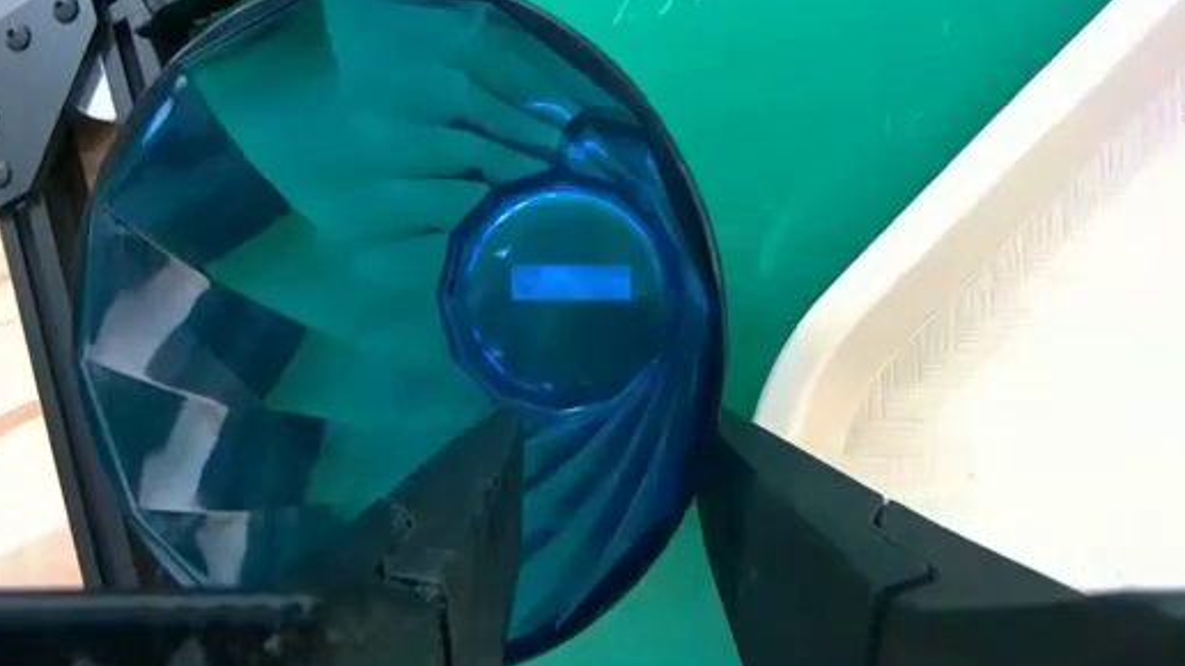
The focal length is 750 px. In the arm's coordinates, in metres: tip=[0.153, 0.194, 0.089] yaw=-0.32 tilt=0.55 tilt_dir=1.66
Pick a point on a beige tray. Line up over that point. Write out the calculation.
Beige tray: at (1025, 366)
Going straight down, the gripper lands at: (664, 428)
Gap right in the picture ≈ 0.081 m
Gap up in the picture ≈ 0.013 m
Picture right, in the arm's axes = (cos(yaw), sin(yaw)) = (cos(-0.32), sin(-0.32)) = (0.949, -0.315)
Picture up, in the arm's axes = (-sin(yaw), cos(yaw)) = (0.315, 0.949)
Move = gap right × picture right + gap up × picture up = 0.081 × (0.949, -0.315) + 0.013 × (0.315, 0.949) = (0.081, -0.013) m
Target = tip + move = (0.153, 0.194) + (0.081, -0.013) = (0.234, 0.181) m
Distance to move = √(0.081² + (-0.013)²) = 0.082 m
Lined up already (within 0.02 m)? 0.082 ≥ 0.02, so no
